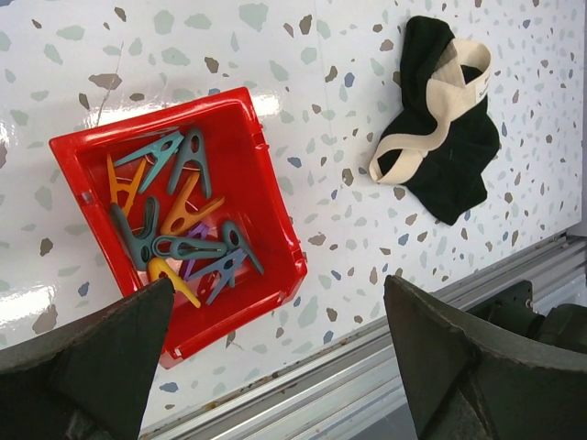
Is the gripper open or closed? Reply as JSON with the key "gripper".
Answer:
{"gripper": "open"}
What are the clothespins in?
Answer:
The clothespins are in a red plastic bin.
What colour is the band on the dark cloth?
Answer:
cream
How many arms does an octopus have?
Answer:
An octopus has eight arms.
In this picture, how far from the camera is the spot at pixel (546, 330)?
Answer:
44.0 cm
